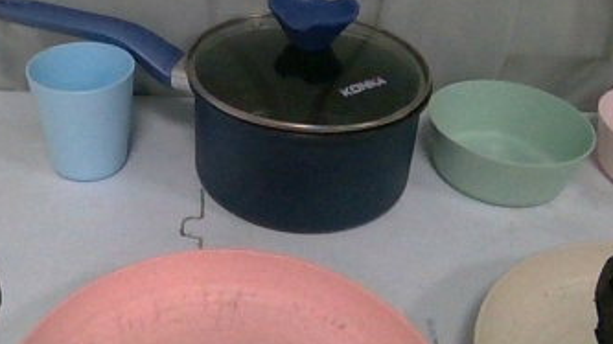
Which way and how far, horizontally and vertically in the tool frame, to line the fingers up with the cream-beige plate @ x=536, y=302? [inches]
You'd move 7.2 inches right and 9.8 inches down.
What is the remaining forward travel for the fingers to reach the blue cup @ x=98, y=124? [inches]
Roughly 14.5 inches ahead of the tips.
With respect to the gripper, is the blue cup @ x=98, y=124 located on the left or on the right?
I'm going with left.
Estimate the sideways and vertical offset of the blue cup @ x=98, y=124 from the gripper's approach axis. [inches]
Shift 3.6 inches left and 8.0 inches down.
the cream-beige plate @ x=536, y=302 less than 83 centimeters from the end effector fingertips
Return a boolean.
true
